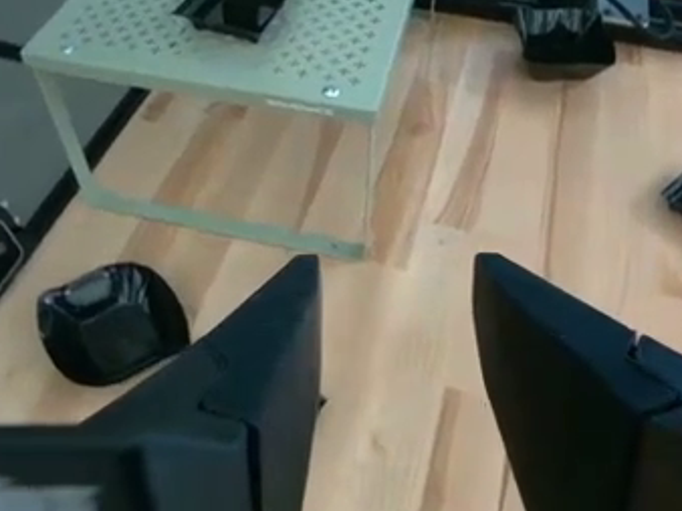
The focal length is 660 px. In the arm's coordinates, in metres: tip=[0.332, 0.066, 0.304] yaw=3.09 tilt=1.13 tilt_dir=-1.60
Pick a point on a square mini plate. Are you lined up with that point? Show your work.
Square mini plate: at (235, 1)
Going straight down, the gripper lands: below the picture
Error right in the picture ≈ -0.094 m
Error up in the picture ≈ 0.319 m
Picture right, in the arm's axes = (cos(yaw), sin(yaw)) = (cos(3.09), sin(3.09)) = (-0.999, 0.052)
Picture up, in the arm's axes = (-sin(yaw), cos(yaw)) = (-0.052, -0.999)
Move = error right * picture right + error up * picture up = -0.094 * (-0.999, 0.052) + 0.319 * (-0.052, -0.999) = (0.077, -0.324) m
Target = tip + move = (0.332, 0.066) + (0.077, -0.324) = (0.409, -0.258) m
Distance to move = sqrt(0.077^2 + (-0.324)^2) = 0.333 m
Lined up (within 0.02 m)? 0.333 >= 0.02, so no
